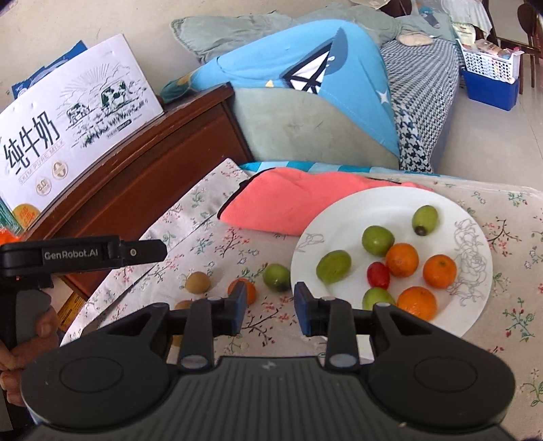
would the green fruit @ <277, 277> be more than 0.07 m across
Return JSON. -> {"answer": false}
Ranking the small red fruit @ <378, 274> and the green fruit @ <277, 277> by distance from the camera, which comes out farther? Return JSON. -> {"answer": "green fruit"}
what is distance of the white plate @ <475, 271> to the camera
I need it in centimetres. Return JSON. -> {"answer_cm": 17.1}
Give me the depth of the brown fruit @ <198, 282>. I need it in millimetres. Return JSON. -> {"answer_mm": 290}
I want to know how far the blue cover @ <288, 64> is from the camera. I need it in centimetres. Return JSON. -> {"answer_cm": 33.7}
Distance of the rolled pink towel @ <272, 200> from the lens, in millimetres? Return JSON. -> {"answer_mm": 346}
